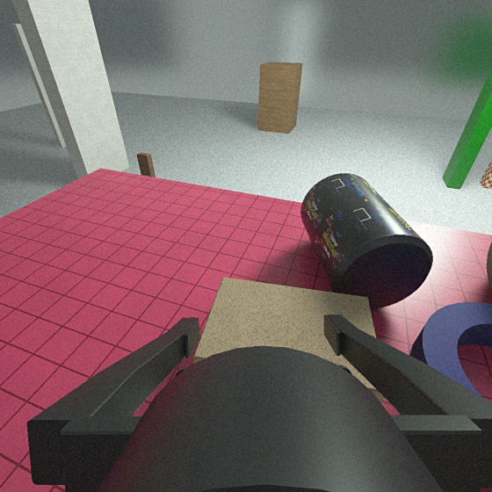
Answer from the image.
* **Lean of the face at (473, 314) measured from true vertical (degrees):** 90
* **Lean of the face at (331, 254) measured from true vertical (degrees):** 16
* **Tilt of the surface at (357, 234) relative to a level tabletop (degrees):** 36
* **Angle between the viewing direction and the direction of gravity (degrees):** 53
